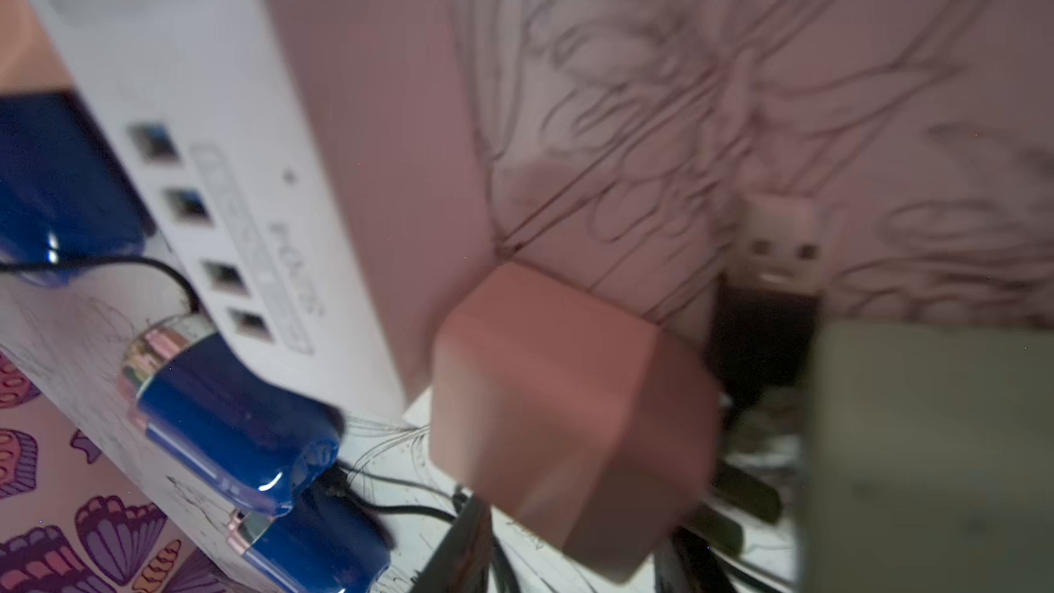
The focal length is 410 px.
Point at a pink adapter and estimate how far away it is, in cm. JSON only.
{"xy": [566, 417], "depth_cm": 6.4}
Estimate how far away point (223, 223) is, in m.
0.066
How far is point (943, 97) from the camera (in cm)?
4.8
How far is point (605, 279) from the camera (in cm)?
7.8
